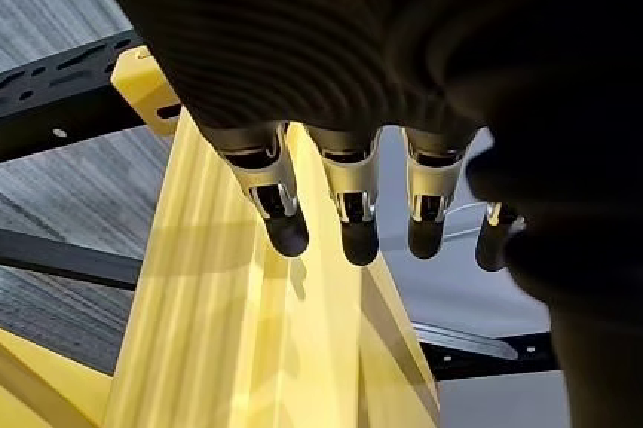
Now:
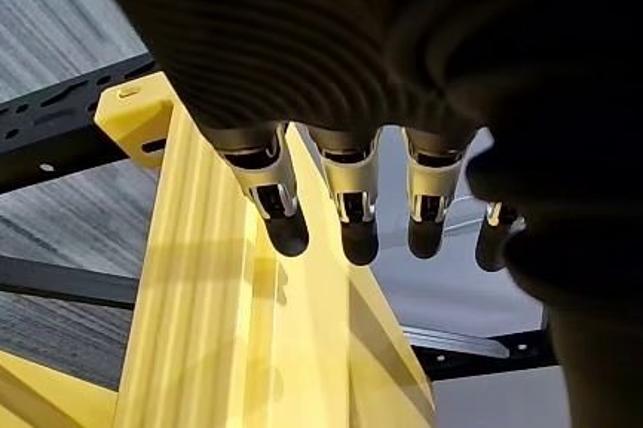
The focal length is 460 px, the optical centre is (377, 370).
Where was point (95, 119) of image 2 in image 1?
[112, 80]
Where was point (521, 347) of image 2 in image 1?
[530, 349]
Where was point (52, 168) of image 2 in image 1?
[65, 134]
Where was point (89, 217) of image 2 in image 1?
[100, 208]
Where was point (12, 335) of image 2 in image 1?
[16, 320]
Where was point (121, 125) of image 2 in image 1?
[137, 87]
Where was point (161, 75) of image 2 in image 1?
hidden
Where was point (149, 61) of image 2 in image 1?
hidden
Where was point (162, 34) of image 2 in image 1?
on the gripper
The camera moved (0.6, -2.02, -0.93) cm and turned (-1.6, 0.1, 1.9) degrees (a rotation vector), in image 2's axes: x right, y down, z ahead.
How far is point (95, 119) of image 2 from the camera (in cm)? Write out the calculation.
Match in image 1: (112, 80)
Lens distortion: small
Without the rotation = (112, 80) rotated by (1.6, -0.1, -1.9) degrees = (96, 71)
Disparity in y = 71 − 119 = -48 px
Pixels from centre = 71 − 370 = -299 px
Depth = (focal length × move down − pixels from centre × move ahead) ÷ disparity = (460 × (-2.02) − (-299) × (-0.93)) ÷ (-48) = (-929.2 − 278.07) ÷ (-48) = -1207.27 ÷ (-48) = 25.2 cm
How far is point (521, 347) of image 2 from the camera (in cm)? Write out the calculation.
Match in image 1: (530, 349)
Lens distortion: small
Without the rotation = (530, 349) rotated by (1.6, -0.1, -1.9) degrees = (528, 331)
Disparity in y = 331 − 347 = -16 px
Pixels from centre = 331 − 370 = -39 px
Depth = (focal length × move down − pixels from centre × move ahead) ÷ disparity = (460 × (-2.02) − (-39) × (-0.93)) ÷ (-16) = (-929.2 − 36.27) ÷ (-16) = -965.47 ÷ (-16) = 60.3 cm
